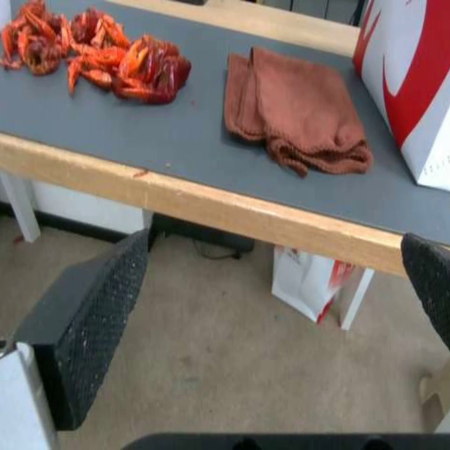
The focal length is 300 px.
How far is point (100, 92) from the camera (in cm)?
31.8
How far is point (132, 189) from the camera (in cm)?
24.5
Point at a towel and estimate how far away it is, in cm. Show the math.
Location: (297, 115)
Edge pixels: (224, 97), (365, 135)
Size in the image = sqrt((365 - 224)^2 + (135 - 97)^2) = 146 px
Actual size ≈ 14.9 cm
Distance from the camera = focal length * actual size / size in the image = 300 * 14.9 / 146 = 30.6 cm
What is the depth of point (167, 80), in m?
0.32
